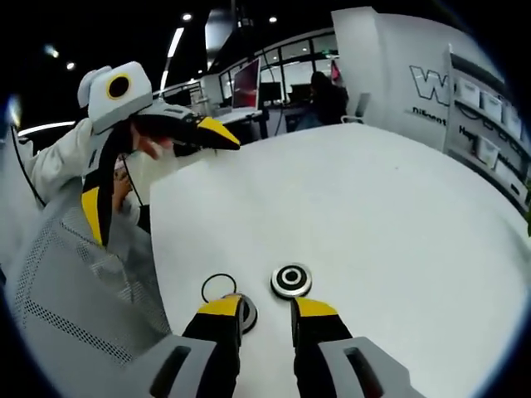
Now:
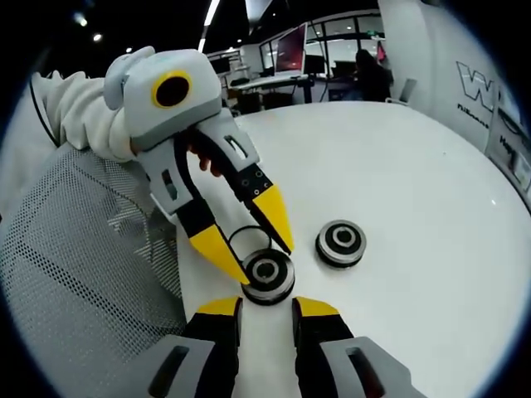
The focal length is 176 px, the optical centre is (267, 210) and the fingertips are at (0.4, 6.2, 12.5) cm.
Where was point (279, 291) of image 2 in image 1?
[245, 324]
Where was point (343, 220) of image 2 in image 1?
[290, 262]
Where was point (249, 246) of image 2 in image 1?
[218, 291]
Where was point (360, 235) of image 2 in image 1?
[306, 273]
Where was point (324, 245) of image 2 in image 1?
[276, 284]
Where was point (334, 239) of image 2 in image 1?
[283, 279]
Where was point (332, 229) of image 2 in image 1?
[282, 271]
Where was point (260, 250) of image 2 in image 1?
[228, 294]
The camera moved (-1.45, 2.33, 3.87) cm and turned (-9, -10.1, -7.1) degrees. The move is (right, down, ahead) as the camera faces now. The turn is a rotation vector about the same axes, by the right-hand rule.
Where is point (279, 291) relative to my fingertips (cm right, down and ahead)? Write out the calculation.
In image 1: (245, 324)
Lens distortion: too large to triangulate
Depth by eye ≈ 11.4 cm
Right of the camera ≈ 0.8 cm
Down from the camera ≈ 5.7 cm
From the fingertips = (right, down, depth) - fingertips = (0.8, 5.7, 11.4) - (0.4, 6.2, 12.5) = (0.4, -0.5, -1.1) cm
Between the fingers? yes
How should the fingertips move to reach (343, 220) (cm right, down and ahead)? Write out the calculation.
In image 1: (290, 262)
Lens distortion: too large to triangulate
Depth by eye ≈ 14.8 cm
Right of the camera ≈ 6.8 cm
Down from the camera ≈ 0.9 cm
From the fingertips = (right, down, depth) - fingertips = (6.8, 0.9, 14.8) - (0.4, 6.2, 12.5) = (6.4, -5.3, 2.3) cm
Between the fingers? no
